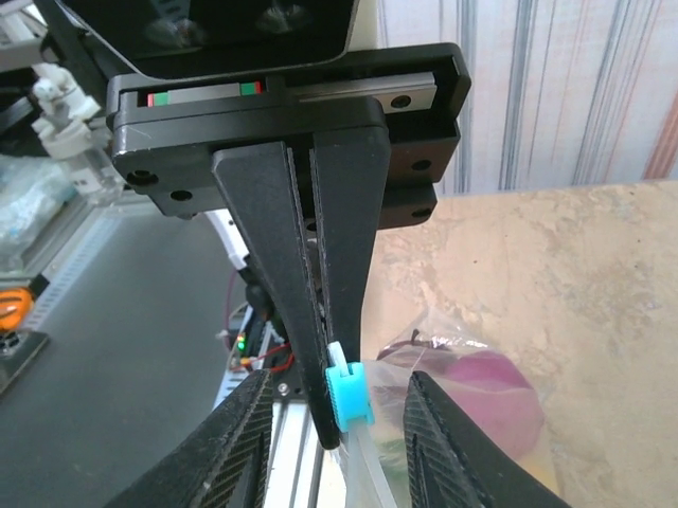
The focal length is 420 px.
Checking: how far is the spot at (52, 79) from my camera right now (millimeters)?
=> 709 mm
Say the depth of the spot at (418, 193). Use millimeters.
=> 150 mm
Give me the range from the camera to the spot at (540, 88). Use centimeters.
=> 59.2 cm
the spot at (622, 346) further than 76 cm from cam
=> no
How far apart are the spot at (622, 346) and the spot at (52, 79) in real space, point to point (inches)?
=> 36.3 in
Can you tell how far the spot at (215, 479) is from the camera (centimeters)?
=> 6.3 cm
